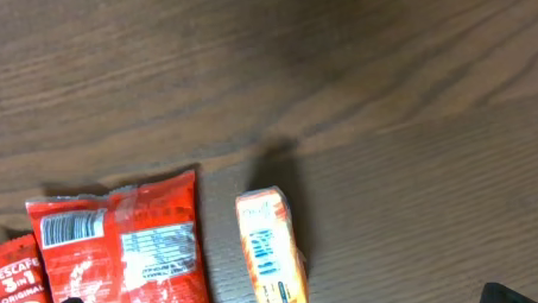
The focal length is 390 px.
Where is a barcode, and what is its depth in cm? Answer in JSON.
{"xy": [68, 227], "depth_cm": 23.7}
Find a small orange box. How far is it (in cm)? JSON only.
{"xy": [269, 244], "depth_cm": 20.8}
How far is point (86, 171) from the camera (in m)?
0.263
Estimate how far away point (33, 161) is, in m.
0.264
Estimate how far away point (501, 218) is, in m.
0.253
